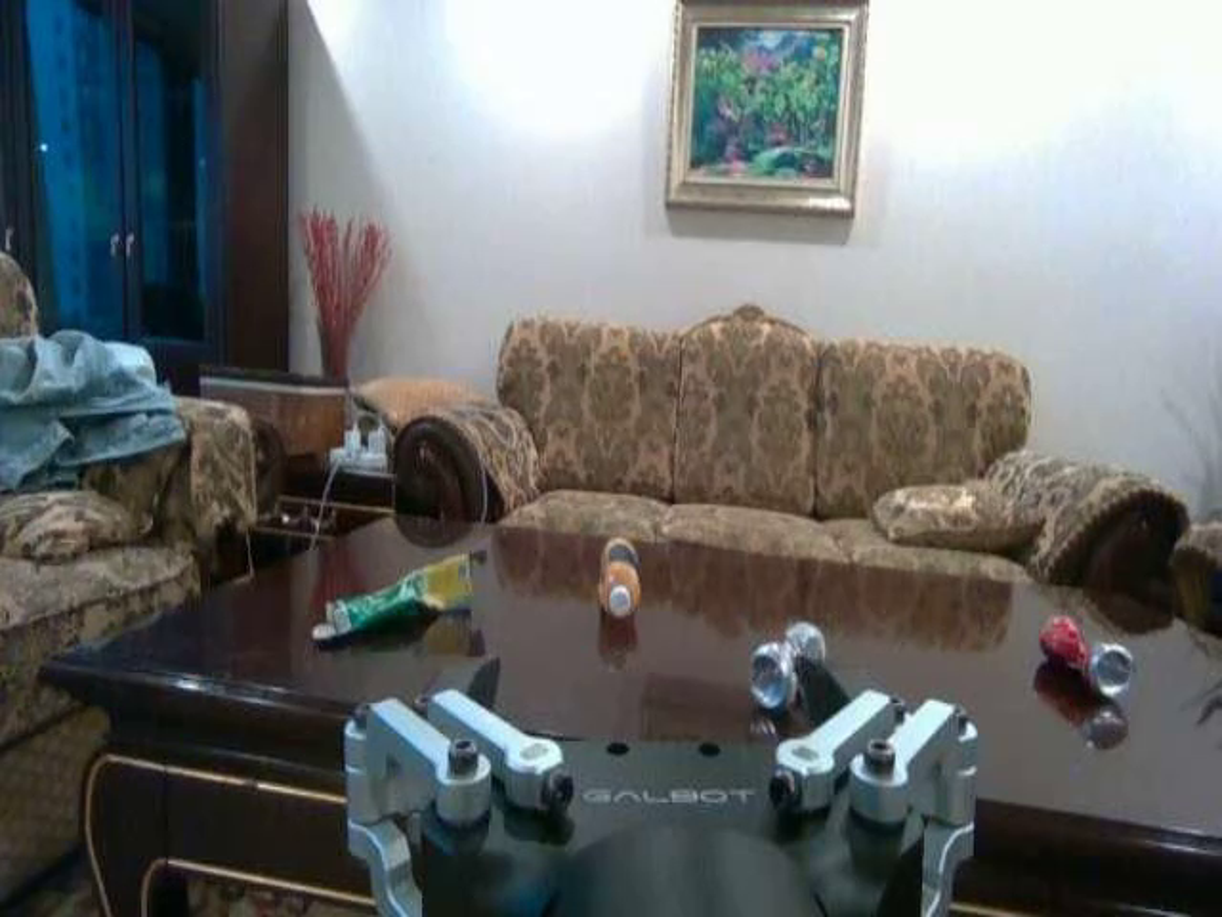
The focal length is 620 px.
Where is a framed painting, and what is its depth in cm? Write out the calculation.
Pixel: (766, 75)
Edge pixels: (673, 101), (860, 109)
Apparent size = √((860 − 673)² + (109 − 101)²) = 187 px
True size ≈ 76.7 cm
Distance = focal length × true size / apparent size = 620 × 76.7 / 187 = 254.3 cm
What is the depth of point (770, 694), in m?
0.705
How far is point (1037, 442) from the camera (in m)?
2.527
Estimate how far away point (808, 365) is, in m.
2.376
